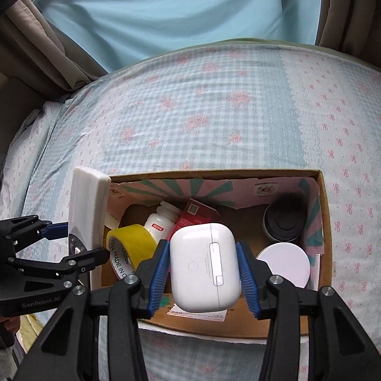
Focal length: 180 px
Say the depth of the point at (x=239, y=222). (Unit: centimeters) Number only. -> 25.2
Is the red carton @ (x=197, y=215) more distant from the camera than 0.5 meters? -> Nope
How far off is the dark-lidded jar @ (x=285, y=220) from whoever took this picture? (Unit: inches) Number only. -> 7.6
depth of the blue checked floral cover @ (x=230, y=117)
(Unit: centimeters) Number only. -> 32.3
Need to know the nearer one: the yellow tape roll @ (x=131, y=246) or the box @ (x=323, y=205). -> box
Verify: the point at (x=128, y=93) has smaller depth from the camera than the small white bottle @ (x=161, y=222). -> Nope
